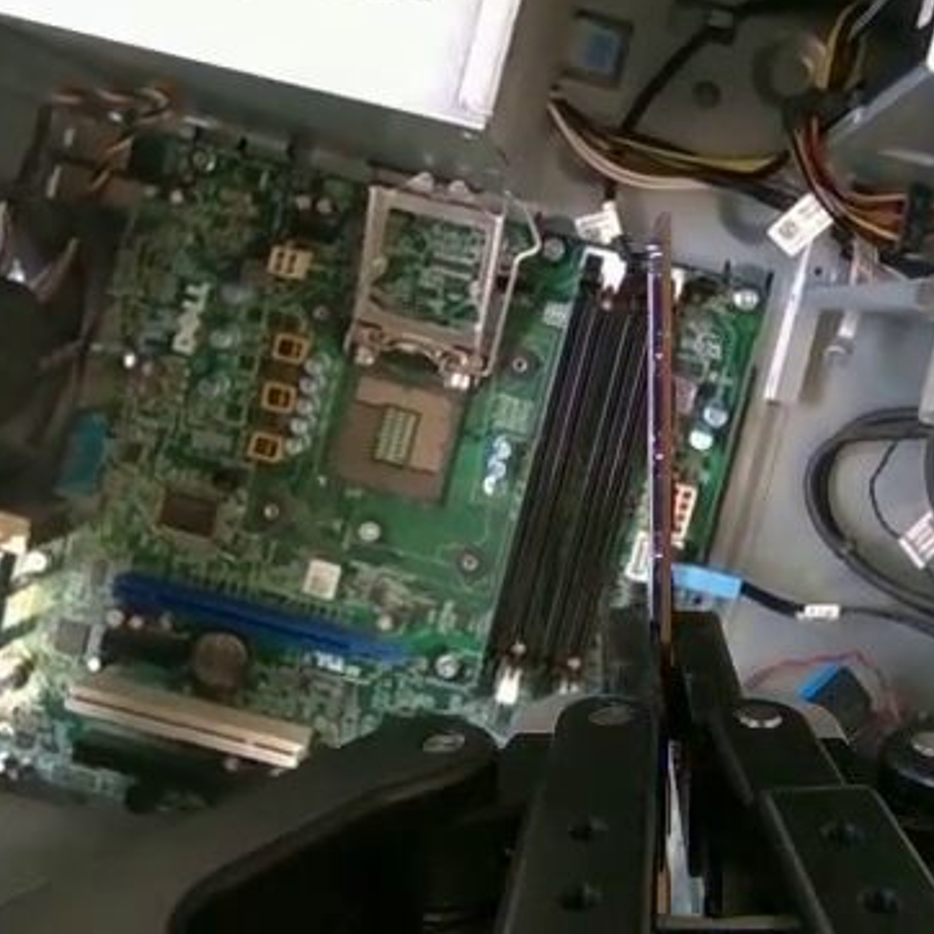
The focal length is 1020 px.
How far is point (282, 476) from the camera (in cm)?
37.4
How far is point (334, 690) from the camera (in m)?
0.374
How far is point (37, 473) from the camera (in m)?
0.311
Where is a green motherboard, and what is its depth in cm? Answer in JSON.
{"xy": [287, 481], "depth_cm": 37.4}
